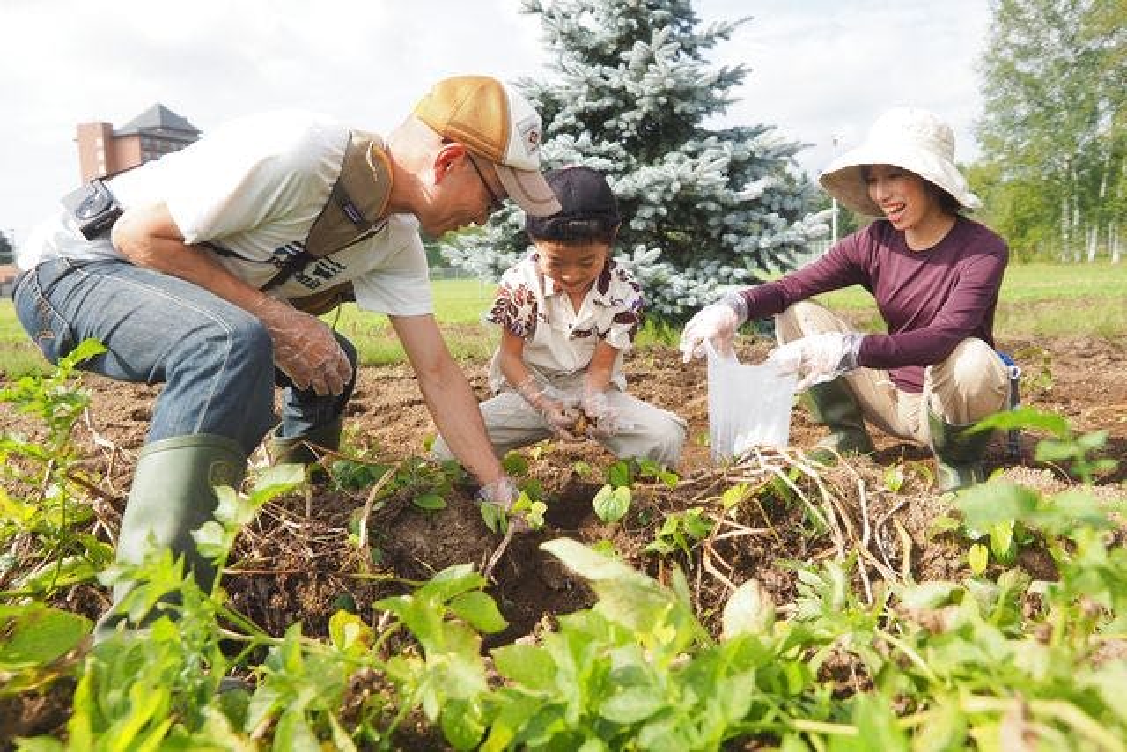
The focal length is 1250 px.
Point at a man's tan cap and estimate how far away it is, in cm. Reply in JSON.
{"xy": [493, 134], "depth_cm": 223.4}
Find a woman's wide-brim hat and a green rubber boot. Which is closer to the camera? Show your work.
Woman's wide-brim hat: pixel (902, 152), depth: about 266.5 cm
Green rubber boot: pixel (173, 504), depth: about 180.5 cm
Comparison: 180.5 < 266.5
Closer to the camera: green rubber boot
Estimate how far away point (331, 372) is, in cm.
228.9
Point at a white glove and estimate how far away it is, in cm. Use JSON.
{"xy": [305, 347], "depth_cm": 224.6}
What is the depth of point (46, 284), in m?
2.285
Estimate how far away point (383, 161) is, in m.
2.260
